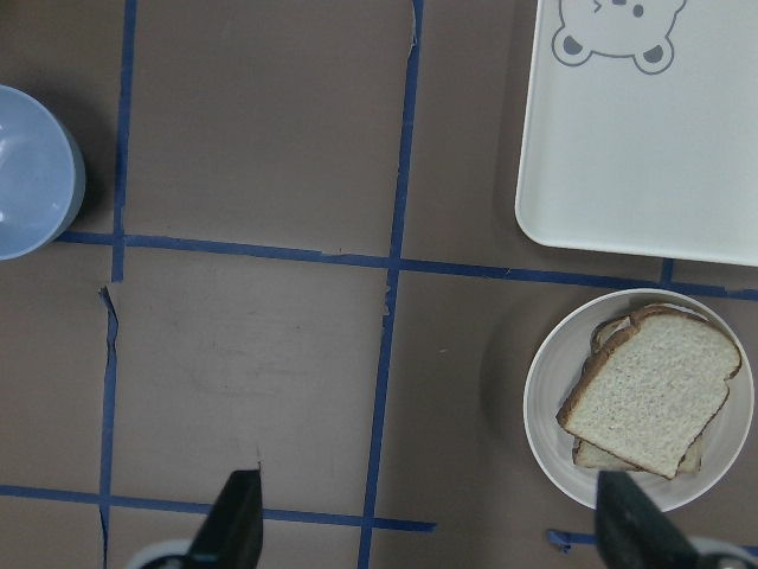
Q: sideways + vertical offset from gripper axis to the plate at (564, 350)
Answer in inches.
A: To line the gripper up with the plate at (564, 350) in its own frame, it should move 5.8 in to the right and 1.3 in down.
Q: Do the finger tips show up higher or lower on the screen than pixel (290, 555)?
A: The finger tips are higher in the photo.
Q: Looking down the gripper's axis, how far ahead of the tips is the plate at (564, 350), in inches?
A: The plate at (564, 350) is 12.6 in ahead.
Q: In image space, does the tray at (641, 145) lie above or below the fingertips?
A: The tray at (641, 145) appears above the fingertips in the photo.
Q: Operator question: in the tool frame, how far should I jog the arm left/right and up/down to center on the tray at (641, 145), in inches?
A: To center the tray at (641, 145) on the tool axis, the gripper moves 8.3 in to the right and 5.7 in up.
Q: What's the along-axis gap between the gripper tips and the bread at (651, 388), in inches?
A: About 11.3 in.
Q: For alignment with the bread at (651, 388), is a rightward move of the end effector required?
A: Yep
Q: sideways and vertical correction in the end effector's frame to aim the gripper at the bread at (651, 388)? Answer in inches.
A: The alignment correction needed for the bread at (651, 388) in the gripper's frame is 8.3 in to the right and 2.3 in down.
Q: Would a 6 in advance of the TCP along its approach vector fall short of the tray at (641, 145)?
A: Yep
